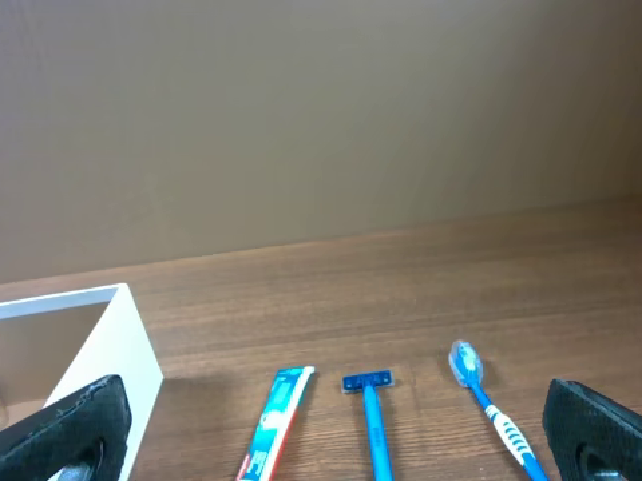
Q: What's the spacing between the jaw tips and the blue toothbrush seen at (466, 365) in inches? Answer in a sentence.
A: Distance from the claw tips to the blue toothbrush seen at (466, 365) is estimated at 10.7 in.
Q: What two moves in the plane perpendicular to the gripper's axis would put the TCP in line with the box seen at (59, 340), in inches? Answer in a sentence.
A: Move the gripper 9.6 in to the left and 6.1 in down.
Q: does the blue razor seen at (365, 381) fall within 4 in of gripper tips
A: no
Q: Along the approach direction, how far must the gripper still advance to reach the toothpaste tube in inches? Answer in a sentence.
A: Moving straight along its axis, the tool tip reaches the level of the toothpaste tube after 8.0 in.
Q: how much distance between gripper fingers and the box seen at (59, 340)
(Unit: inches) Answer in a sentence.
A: The Euclidean distance from the gripper fingertips to the box is 14.3 in.
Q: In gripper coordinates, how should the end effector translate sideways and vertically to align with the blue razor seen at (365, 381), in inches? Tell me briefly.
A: You'd move 0.5 in to the right and 7.1 in down.
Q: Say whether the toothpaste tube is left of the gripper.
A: yes
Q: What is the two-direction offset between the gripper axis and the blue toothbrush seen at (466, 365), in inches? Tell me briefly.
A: Go 3.6 in to the right and 6.3 in down.
